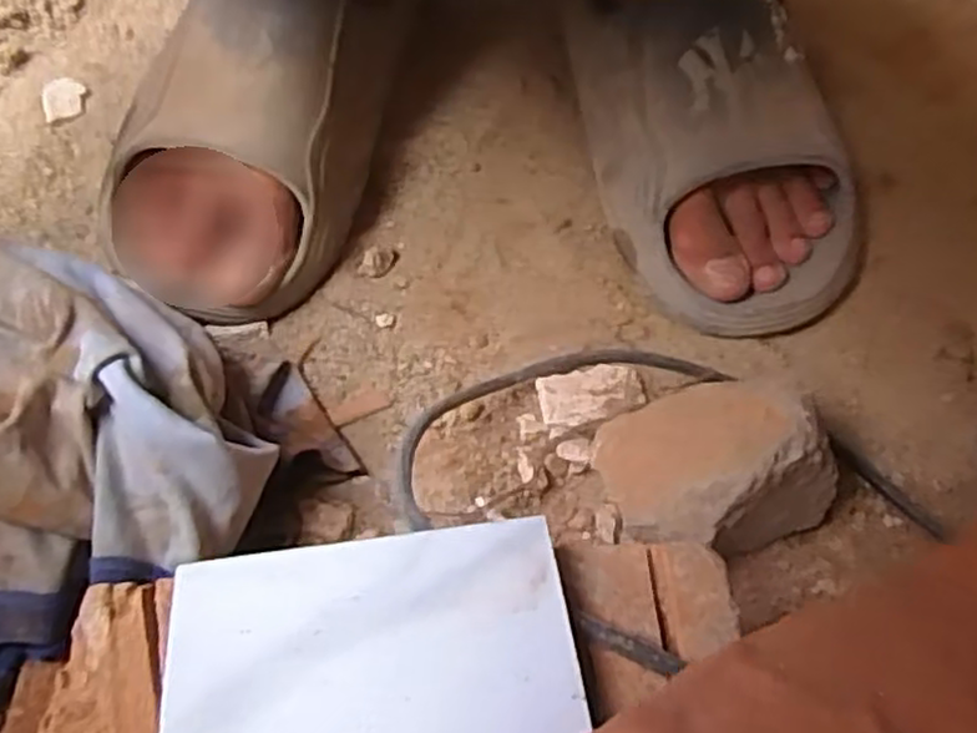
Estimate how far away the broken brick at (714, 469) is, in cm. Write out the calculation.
Opposite edges: (591, 466), (837, 466)
Actual size ≈ 9.6 cm
Size in the image = 837 - 591 = 246 px
Focal length ≈ 870 px
Distance = focal length · actual size / size in the image = 870 · 9.6 / 246 = 34.0 cm
